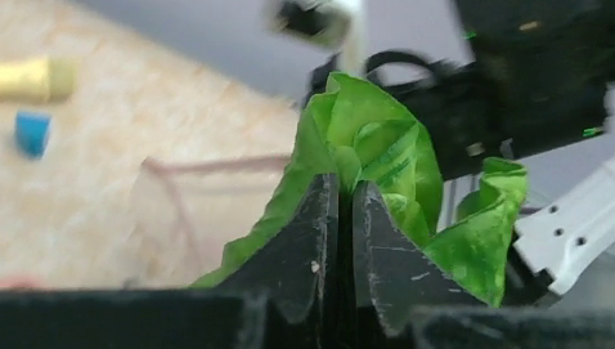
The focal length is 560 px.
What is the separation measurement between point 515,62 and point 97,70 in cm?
61.0

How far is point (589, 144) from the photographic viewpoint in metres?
0.759

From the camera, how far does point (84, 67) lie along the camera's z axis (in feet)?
2.307

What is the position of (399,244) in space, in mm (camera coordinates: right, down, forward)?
(16, 12, 99)

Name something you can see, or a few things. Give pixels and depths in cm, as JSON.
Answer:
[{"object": "lettuce", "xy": [375, 151], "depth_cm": 16.0}]

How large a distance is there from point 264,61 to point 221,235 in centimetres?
32.4

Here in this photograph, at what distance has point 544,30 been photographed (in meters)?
0.194

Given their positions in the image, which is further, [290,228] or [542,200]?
[542,200]

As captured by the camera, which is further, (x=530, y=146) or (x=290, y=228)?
(x=530, y=146)

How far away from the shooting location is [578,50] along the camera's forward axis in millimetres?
212

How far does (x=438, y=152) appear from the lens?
274mm

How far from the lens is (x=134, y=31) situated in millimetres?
786

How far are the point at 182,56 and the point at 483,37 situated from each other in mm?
640

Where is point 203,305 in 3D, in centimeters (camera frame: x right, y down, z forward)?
(-0.6, 0.8, 3.5)

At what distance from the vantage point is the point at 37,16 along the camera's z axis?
74.1cm

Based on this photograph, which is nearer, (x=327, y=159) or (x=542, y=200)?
(x=327, y=159)

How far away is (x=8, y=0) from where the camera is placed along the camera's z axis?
0.743m

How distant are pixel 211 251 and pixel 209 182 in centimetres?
9.4
